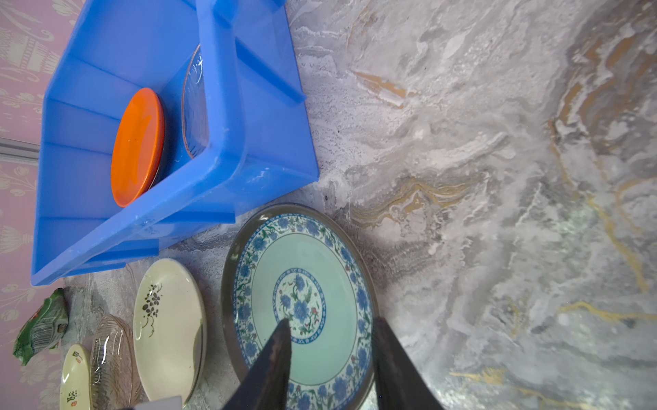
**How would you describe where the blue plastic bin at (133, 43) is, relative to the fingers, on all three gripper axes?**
From the current fingertip position, the blue plastic bin is reached by moving 227 millimeters to the left, 119 millimeters up and 259 millimeters forward.

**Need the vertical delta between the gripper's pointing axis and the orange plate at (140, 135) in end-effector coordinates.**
In the wrist view, the vertical jog that puts the tool tip in line with the orange plate at (140, 135) is 16 millimeters up.

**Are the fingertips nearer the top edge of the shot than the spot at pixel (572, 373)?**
Yes.

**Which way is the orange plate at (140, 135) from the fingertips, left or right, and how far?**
The lateral shift required before the jaws line up with the orange plate at (140, 135) is 267 millimeters to the left.

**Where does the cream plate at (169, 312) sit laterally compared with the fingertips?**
The lateral shift required before the jaws line up with the cream plate at (169, 312) is 194 millimeters to the left.

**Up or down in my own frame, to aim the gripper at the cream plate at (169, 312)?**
For pointing at the cream plate at (169, 312), the required vertical shift in the gripper's frame is down.

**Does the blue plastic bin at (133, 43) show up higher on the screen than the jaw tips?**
Yes.

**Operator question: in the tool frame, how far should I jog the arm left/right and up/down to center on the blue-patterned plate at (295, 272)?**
The sideways and vertical offset from the gripper's axis to the blue-patterned plate at (295, 272) is 27 millimeters to the left and 49 millimeters down.

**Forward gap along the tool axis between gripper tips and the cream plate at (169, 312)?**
Along the gripper's pointing direction, the cream plate at (169, 312) lies ahead of the fingertips by 134 millimeters.

